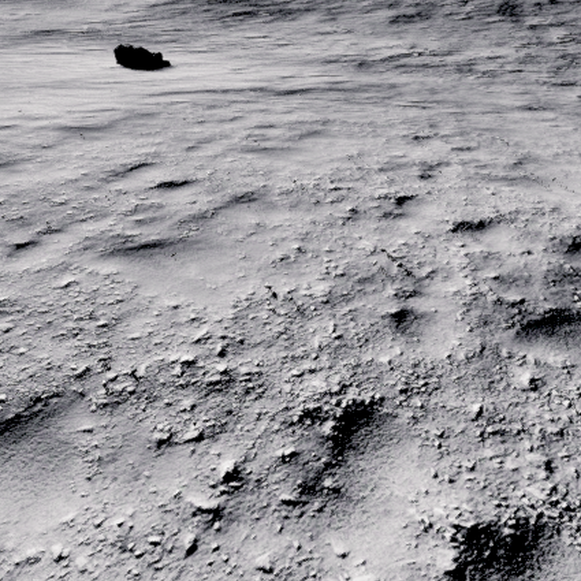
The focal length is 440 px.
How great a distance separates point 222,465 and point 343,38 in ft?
98.4

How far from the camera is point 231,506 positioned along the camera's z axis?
2.34 meters

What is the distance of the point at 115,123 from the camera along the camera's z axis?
9.61 metres

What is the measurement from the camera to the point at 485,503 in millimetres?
2464

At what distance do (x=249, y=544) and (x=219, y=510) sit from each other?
0.26 metres

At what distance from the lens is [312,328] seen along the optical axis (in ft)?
12.2

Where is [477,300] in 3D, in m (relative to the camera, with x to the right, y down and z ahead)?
(1.76, 0.11, 4.22)

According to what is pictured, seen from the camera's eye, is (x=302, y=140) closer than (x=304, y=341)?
No

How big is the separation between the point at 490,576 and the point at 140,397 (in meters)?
2.33

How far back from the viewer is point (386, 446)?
276cm

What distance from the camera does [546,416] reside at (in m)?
3.05

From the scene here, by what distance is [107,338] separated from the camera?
11.4 ft

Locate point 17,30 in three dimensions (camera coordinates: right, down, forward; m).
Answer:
(-18.10, -17.00, 29.62)

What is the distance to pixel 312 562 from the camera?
2.11 meters

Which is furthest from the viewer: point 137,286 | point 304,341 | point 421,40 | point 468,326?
point 421,40

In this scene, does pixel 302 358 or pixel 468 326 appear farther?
pixel 468 326

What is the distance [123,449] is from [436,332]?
8.65ft

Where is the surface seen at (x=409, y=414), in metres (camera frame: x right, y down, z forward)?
(0.82, 0.87, 2.99)

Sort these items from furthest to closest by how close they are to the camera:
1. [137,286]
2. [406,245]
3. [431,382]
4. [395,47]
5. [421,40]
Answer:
1. [421,40]
2. [395,47]
3. [406,245]
4. [137,286]
5. [431,382]

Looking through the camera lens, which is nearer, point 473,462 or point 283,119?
point 473,462

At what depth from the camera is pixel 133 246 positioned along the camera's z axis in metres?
4.84

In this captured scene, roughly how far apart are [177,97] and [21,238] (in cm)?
898

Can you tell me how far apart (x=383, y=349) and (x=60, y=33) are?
33880 millimetres
